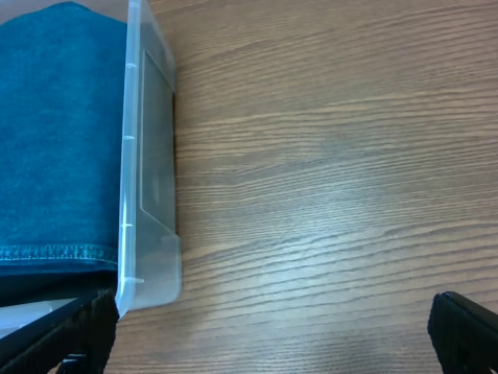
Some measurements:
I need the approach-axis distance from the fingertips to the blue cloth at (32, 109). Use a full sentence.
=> The along-axis distance from the fingertips to the blue cloth at (32, 109) works out to 26.5 cm.
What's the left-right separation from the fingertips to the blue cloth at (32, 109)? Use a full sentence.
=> The sideways correction needed to align the end effector with the blue cloth at (32, 109) is 24.3 cm left.
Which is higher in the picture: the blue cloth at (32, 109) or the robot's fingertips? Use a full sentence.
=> In the picture, the blue cloth at (32, 109) appears higher than the robot's fingertips.
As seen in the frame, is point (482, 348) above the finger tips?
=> No.
